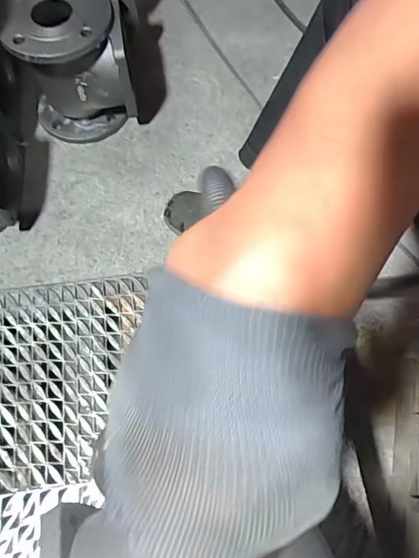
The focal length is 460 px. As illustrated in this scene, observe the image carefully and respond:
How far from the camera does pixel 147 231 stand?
2.567 feet

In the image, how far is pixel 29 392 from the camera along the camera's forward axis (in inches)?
19.90

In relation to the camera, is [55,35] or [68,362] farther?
[55,35]

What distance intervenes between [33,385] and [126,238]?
332mm

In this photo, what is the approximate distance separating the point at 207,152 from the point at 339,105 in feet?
2.25

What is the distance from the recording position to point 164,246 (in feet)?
2.54

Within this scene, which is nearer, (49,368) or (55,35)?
(49,368)

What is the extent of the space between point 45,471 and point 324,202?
1.453 feet

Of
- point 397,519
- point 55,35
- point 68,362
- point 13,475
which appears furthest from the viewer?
point 55,35

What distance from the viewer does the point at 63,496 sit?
45.7 cm

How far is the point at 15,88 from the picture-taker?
2.701ft

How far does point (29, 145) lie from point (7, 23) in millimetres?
202

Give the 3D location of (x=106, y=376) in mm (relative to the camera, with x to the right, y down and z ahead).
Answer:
(-114, 108, 510)

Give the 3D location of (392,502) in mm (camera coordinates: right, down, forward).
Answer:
(245, 299, 608)

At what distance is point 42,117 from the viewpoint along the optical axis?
2.808ft

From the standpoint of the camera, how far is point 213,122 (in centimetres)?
84.6

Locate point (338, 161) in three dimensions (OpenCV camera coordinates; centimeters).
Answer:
(4.2, -3.8, 15.0)

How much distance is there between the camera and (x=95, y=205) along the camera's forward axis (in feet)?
2.63

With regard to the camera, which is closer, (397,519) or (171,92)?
(397,519)

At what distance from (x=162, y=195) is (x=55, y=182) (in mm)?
187

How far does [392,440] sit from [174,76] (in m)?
0.73

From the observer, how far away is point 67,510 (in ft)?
1.08

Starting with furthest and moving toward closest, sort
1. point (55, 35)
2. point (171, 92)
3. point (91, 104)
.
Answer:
point (171, 92) > point (91, 104) > point (55, 35)
